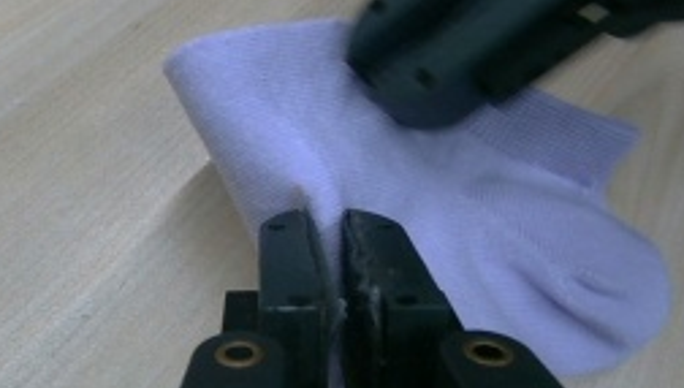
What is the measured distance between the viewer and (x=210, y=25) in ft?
0.543

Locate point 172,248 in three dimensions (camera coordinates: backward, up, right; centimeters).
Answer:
(-13.3, -1.3, -4.0)

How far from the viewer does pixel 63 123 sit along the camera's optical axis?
0.139 meters

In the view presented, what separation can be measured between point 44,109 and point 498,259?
0.379ft

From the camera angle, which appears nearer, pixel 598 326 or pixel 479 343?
pixel 479 343

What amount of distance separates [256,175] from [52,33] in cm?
8.5

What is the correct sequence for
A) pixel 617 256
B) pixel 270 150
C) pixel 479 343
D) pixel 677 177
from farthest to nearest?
1. pixel 677 177
2. pixel 617 256
3. pixel 270 150
4. pixel 479 343

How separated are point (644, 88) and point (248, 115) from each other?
0.151 m

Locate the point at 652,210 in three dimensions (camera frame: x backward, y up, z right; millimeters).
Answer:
(-179, -5, 88)

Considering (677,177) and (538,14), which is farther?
(677,177)

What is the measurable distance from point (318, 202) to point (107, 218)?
0.058 metres

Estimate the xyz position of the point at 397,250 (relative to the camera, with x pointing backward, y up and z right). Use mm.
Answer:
(-85, -8, 8)

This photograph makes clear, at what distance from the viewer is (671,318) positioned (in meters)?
0.163

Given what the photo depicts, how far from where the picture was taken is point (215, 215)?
140 millimetres

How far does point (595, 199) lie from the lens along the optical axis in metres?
0.164

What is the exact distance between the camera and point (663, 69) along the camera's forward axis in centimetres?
20.9

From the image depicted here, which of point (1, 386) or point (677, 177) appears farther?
point (677, 177)

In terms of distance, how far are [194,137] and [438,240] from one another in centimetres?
6.5

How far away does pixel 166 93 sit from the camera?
15.1cm

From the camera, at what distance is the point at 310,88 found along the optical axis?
0.368 feet

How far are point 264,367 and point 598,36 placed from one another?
0.085 meters

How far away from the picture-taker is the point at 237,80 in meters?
0.102

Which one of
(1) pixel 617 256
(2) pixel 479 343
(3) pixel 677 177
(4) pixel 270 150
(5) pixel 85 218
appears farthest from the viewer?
(3) pixel 677 177
